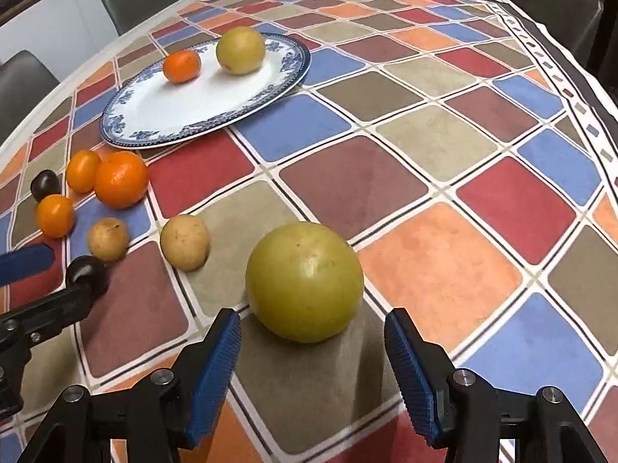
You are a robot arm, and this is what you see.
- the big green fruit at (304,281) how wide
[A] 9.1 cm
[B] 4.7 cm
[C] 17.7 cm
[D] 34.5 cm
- [B] 4.7 cm
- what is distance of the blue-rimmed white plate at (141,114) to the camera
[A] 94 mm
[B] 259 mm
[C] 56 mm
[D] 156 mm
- [B] 259 mm
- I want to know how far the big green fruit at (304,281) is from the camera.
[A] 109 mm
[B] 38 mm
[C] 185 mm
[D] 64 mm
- [A] 109 mm
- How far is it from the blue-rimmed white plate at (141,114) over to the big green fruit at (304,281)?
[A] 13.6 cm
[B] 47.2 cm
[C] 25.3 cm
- [C] 25.3 cm
